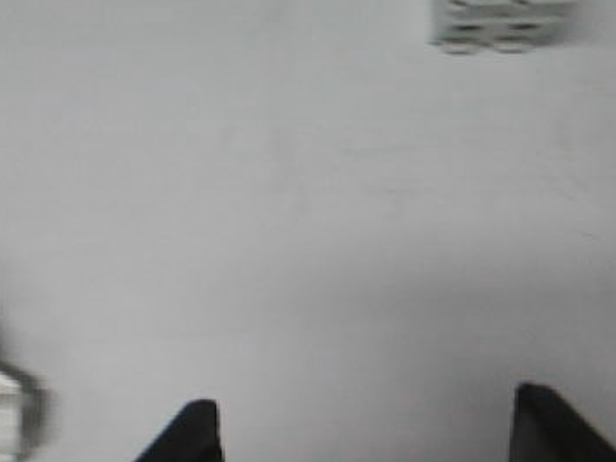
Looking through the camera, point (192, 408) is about 11 centimeters away.
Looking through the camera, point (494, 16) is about 25 centimeters away.
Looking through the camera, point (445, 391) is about 27 centimeters away.
